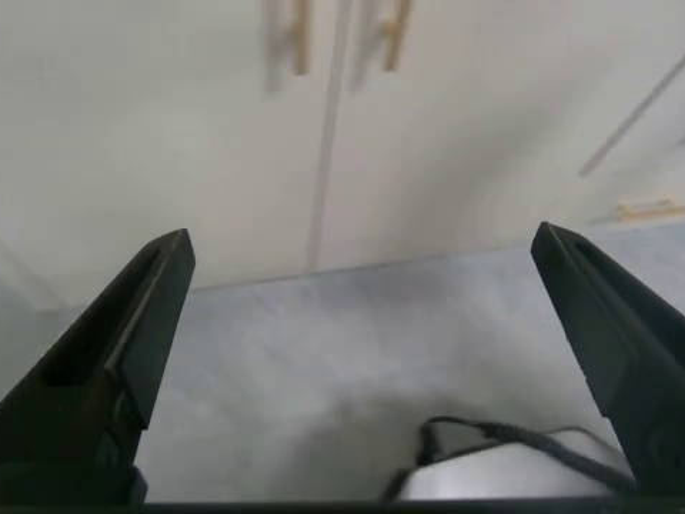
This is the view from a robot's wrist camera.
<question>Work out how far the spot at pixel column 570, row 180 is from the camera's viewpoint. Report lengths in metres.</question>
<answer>0.73 m</answer>
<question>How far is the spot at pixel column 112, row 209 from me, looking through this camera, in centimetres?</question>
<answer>53 cm</answer>
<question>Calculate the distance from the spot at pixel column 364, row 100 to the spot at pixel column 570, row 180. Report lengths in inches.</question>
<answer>16 in</answer>
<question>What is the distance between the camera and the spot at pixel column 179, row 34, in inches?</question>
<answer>15 in</answer>
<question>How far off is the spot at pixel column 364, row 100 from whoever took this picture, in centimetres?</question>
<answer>48 cm</answer>
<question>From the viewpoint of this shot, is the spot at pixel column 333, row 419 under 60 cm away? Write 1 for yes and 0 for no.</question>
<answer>0</answer>
